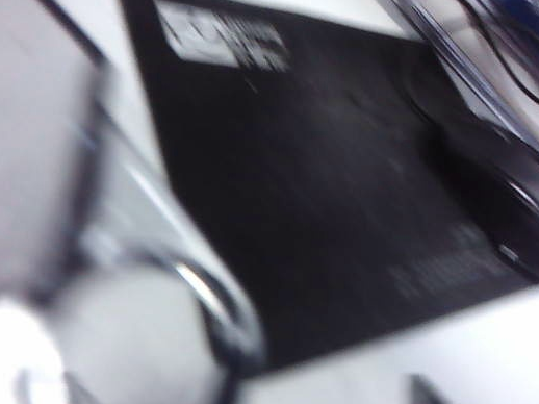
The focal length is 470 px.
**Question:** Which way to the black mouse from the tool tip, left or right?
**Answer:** right

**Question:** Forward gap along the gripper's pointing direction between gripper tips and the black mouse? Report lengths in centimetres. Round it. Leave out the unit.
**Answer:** 17

